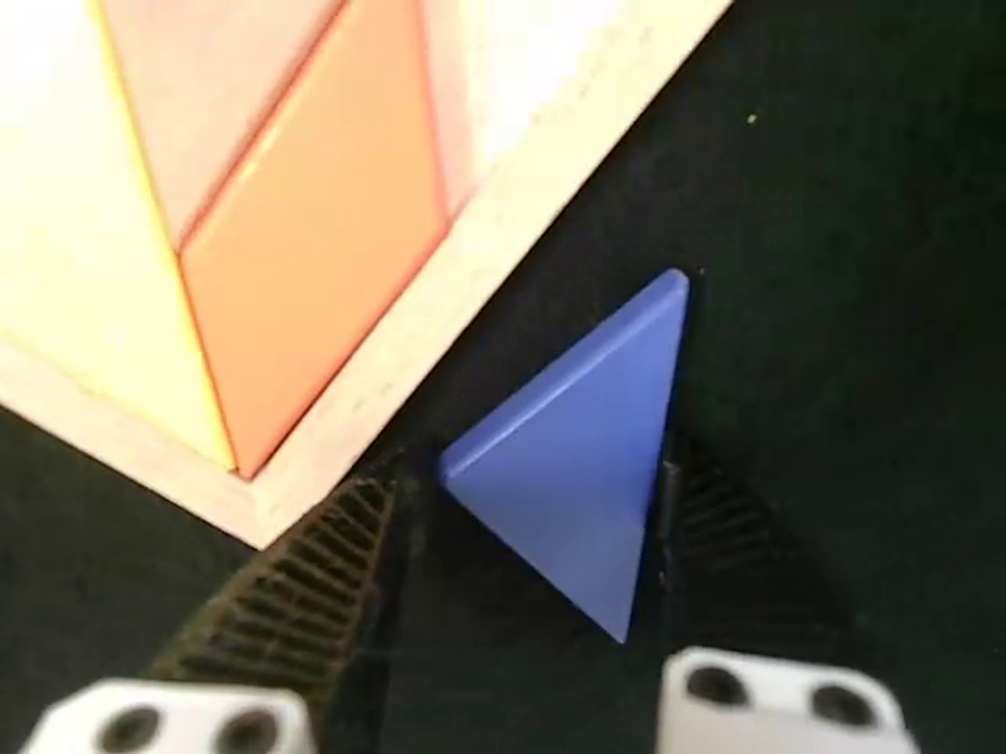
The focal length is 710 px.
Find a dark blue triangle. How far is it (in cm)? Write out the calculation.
Location: (580, 456)
Edge pixels: (476, 423), (663, 459)
Size in the image = sqrt((663 - 476)^2 + (459 - 423)^2) = 190 px
Physical size ≈ 3.1 cm
Distance from the camera = focal length * physical size / size in the image = 710 * 3.1 / 190 = 11.6 cm
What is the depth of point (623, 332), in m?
0.11
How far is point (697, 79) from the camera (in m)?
0.10
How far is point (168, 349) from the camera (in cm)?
10.6
